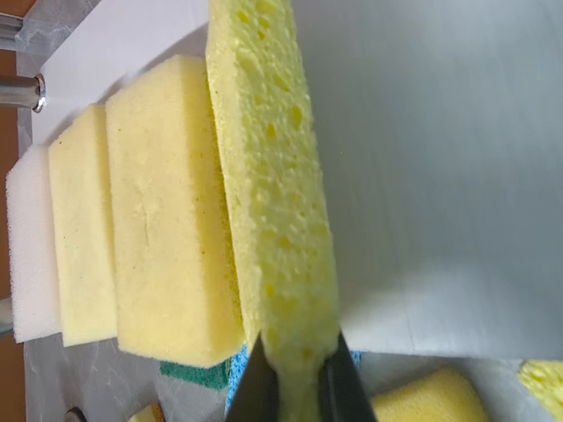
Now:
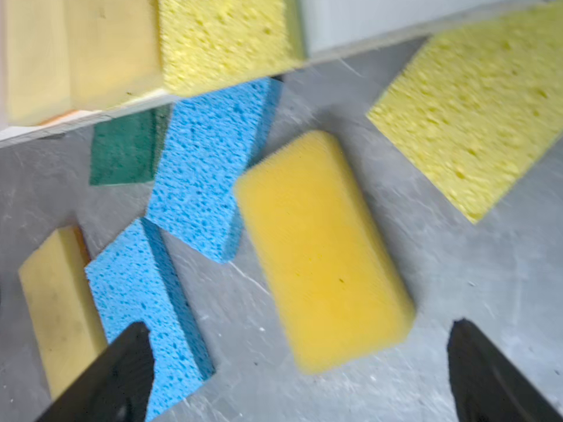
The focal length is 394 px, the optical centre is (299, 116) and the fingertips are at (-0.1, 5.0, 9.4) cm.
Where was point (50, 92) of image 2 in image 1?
[96, 320]
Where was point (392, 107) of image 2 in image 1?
out of view
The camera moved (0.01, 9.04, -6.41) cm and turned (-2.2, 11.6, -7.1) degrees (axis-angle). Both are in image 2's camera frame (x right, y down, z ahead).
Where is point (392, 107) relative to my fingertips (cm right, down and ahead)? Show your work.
Match in image 1: out of view, so can't triangulate
Depth ≈ 21.5 cm
Right of the camera = (x - centre x) * depth / focal length = (392 - 299) * 21.5 / 394 = 5.1 cm
Down from the camera = (y - centre y) * depth / focal length = (107 - 116) * 21.5 / 394 = -0.5 cm
From the fingertips = (right, down, depth) - fingertips = (5.1, -0.5, 21.5) - (-0.1, 5.0, 9.4) = (5.2, -5.5, 12.1) cm
Between the fingers? no
